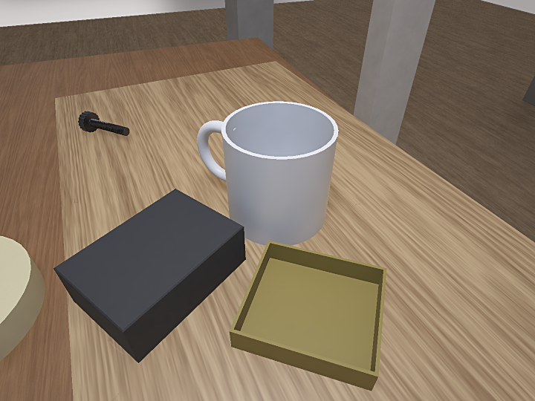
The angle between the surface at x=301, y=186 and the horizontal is 90°.
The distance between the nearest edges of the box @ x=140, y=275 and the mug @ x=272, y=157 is 0.018 m.
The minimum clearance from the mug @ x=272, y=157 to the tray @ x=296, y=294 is 0.011 m.
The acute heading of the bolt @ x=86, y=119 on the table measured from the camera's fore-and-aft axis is 66°.
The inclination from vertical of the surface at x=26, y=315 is 0°.
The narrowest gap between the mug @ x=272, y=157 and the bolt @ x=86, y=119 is 0.131 m.
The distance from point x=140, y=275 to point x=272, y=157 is 0.112 m.
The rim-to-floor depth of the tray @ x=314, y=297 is 0.017 m.
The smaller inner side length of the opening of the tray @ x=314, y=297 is 0.073 m.
